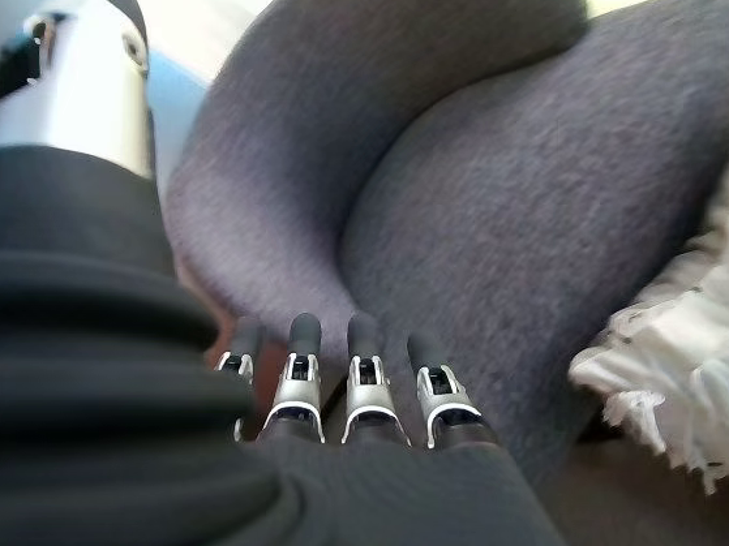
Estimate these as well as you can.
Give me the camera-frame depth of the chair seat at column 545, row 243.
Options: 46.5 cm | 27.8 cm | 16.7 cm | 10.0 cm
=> 46.5 cm
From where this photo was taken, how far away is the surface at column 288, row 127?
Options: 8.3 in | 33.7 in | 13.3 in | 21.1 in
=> 33.7 in
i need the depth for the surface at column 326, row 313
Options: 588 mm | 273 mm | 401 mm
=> 588 mm
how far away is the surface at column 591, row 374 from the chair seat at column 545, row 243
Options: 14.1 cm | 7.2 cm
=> 14.1 cm
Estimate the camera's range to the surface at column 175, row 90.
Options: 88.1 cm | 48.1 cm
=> 88.1 cm
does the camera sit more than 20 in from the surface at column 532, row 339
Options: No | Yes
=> No
